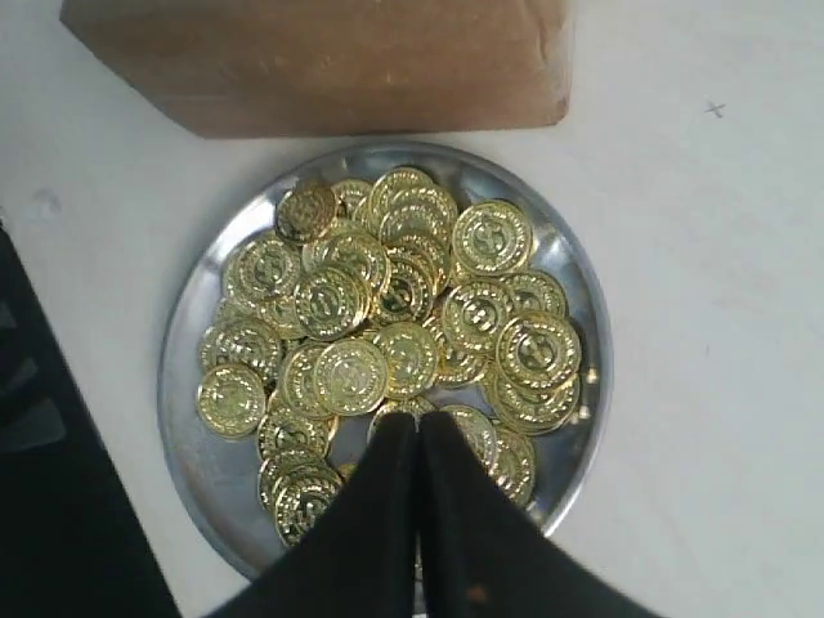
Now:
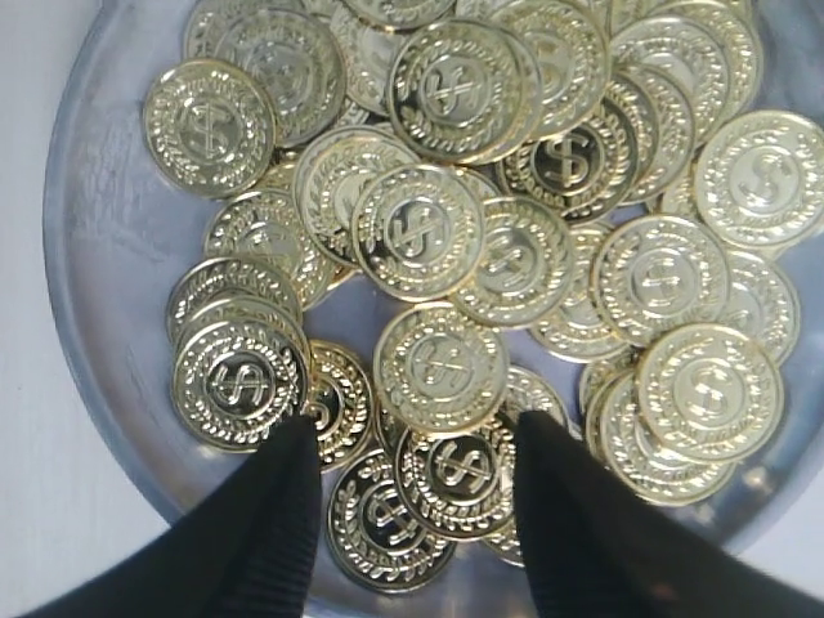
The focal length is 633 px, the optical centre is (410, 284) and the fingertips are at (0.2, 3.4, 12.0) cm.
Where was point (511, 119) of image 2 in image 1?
[355, 296]
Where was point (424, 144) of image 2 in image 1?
[328, 335]
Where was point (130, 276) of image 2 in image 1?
[233, 497]
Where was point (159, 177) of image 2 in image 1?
[222, 439]
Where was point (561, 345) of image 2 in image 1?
[458, 381]
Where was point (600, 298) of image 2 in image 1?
[458, 345]
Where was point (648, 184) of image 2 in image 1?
[441, 278]
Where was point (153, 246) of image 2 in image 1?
[236, 475]
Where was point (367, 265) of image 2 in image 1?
[337, 411]
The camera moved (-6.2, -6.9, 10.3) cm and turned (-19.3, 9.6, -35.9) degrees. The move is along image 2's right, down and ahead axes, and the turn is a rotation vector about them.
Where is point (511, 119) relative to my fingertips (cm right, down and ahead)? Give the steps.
In image 1: (355, 296)
Lens distortion: small
Without the rotation = (355, 296) rotated by (19.3, -9.6, 35.9) degrees = (318, 14)
Parallax in x = 318 − 511 = -193 px
Pixels from centre = 318 − 410 = -92 px
Depth = (focal length × move right − pixels from centre × move ahead) ÷ parallax = (633 × (-6.2) − (-92) × 10.3) ÷ (-193) = (-3924.6 − (-947.6)) ÷ (-193) = -2977 ÷ (-193) = 15.4 cm
Right of the camera = (x − centre x) × depth ÷ focal length = (511 − 410) × 15.4 ÷ 633 = 2.5 cm
Down from the camera = (y − centre y) × depth ÷ focal length = (119 − 284) × 15.4 ÷ 633 = -4.0 cm
Offset = (right, down, depth) − fingertips = (2.5, -4.0, 15.4) − (0.2, 3.4, 12.0) = (2.3, -7.4, 3.4) cm
Between the fingers? no
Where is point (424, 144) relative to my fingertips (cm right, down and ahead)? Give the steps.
In image 1: (328, 335)
Lens distortion: small
Without the rotation = (328, 335) rotated by (19.3, -9.6, 35.9) degrees = (270, 31)
Parallax in x = 270 − 424 = -154 px
Pixels from centre = 270 − 410 = -140 px
Depth = (focal length × move right − pixels from centre × move ahead) ÷ parallax = (633 × (-6.2) − (-140) × 10.3) ÷ (-154) = (-3924.6 − (-1442)) ÷ (-154) = -2482.6 ÷ (-154) = 16.1 cm
Right of the camera = (x − centre x) × depth ÷ focal length = (424 − 410) × 16.1 ÷ 633 = 0.4 cm
Down from the camera = (y − centre y) × depth ÷ focal length = (144 − 284) × 16.1 ÷ 633 = -3.6 cm
Offset = (right, down, depth) − fingertips = (0.4, -3.6, 16.1) − (0.2, 3.4, 12.0) = (0.2, -7.0, 4.1) cm
Between the fingers? no
